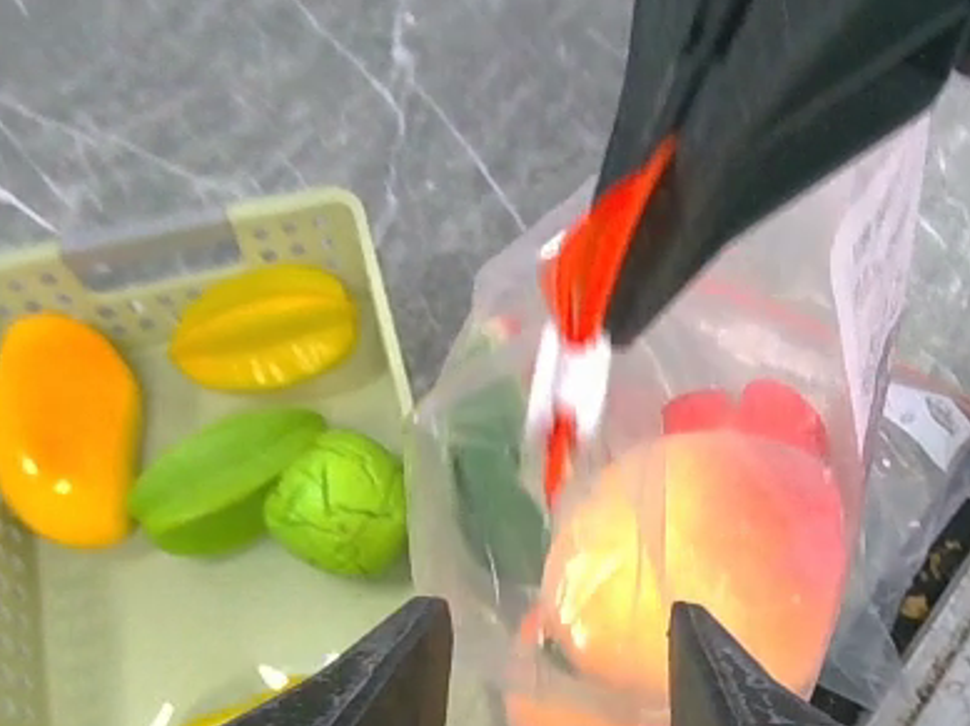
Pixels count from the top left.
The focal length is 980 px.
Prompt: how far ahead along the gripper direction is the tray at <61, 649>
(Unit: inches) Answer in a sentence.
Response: The along-axis distance from the fingertips to the tray at <61, 649> works out to 6.3 inches.

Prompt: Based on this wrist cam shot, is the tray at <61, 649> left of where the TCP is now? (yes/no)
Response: Yes.

